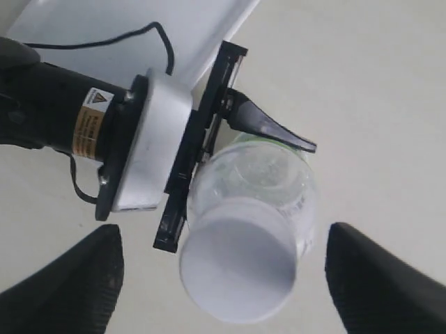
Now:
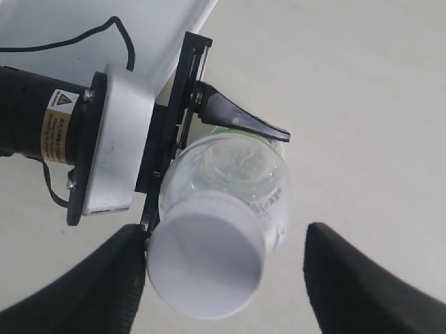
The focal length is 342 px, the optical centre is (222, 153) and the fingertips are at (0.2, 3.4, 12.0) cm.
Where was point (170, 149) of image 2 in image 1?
[197, 153]
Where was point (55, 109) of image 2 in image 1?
[90, 107]
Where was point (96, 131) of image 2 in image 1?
[133, 132]
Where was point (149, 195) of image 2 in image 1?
[171, 196]
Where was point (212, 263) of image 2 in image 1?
[244, 267]
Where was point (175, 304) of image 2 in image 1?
[205, 306]
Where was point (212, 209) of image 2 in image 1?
[249, 214]
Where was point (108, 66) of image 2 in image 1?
[150, 70]
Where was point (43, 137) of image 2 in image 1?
[76, 133]
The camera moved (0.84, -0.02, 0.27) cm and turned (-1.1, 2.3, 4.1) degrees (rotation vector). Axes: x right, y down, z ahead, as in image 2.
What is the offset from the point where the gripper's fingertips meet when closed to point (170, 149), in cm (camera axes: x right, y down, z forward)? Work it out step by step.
Same point in image 1: (197, 153)
Lens distortion: small
Without the rotation = (197, 153) rotated by (1.1, -2.3, -4.1) degrees = (183, 149)
Disparity in x = 183 - 170 = 13 px
Pixels from centre = 183 - 222 = -39 px
Depth = (focal length × move right - pixels from centre × move ahead) / disparity = (342 × 0.84 - (-39) × 0.27) / 13 = (287.28 - (-10.53)) / 13 = 297.81 / 13 = 22.9 cm
Right of the camera = (x - centre x) × depth / focal length = (170 - 222) × 22.9 / 342 = -3.5 cm
Down from the camera = (y - centre y) × depth / focal length = (149 - 153) × 22.9 / 342 = -0.3 cm
From the fingertips = (right, down, depth) - fingertips = (-3.5, -0.3, 22.9) - (0.2, 3.4, 12.0) = (-3.7, -3.7, 10.9) cm
Between the fingers? no
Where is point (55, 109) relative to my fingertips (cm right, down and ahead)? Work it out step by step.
Same point in image 1: (90, 107)
Lens distortion: small
Without the rotation = (90, 107) rotated by (1.1, -2.3, -4.1) degrees = (70, 110)
Disparity in x = 70 - 55 = 15 px
Pixels from centre = 70 - 222 = -152 px
Depth = (focal length × move right - pixels from centre × move ahead) / disparity = (342 × 0.84 - (-152) × 0.27) / 15 = (287.28 - (-41.04)) / 15 = 328.32 / 15 = 21.9 cm
Right of the camera ≈ -10.5 cm
Down from the camera ≈ -2.8 cm
From the fingertips = (right, down, depth) - fingertips = (-10.5, -2.8, 21.9) - (0.2, 3.4, 12.0) = (-10.7, -6.2, 9.9) cm
Between the fingers? no
